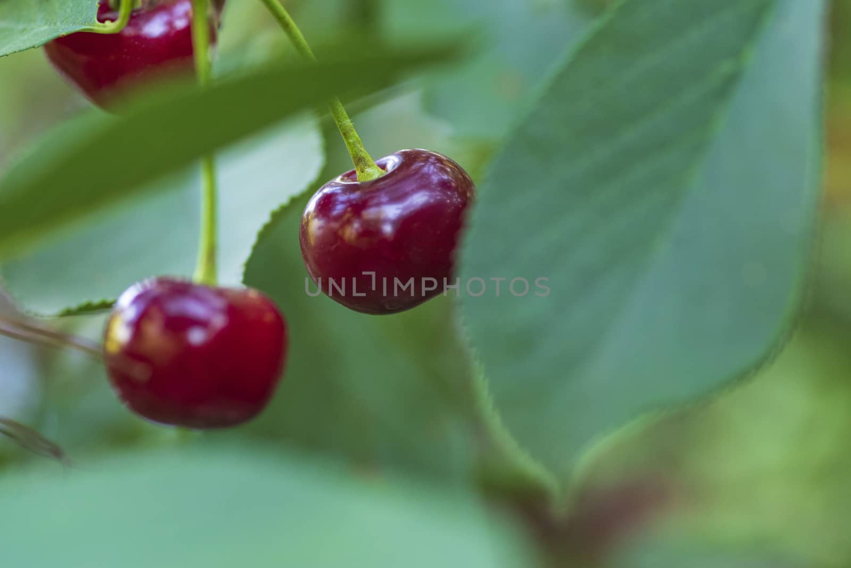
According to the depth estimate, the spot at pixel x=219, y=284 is 161 mm from the camera.
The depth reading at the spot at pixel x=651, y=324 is 153 mm.
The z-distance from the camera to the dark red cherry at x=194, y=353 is 153 mm.
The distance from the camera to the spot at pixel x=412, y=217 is 150 mm.
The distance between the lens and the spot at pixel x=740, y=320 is 151 mm.
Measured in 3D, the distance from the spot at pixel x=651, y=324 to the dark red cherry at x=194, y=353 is 53 mm.
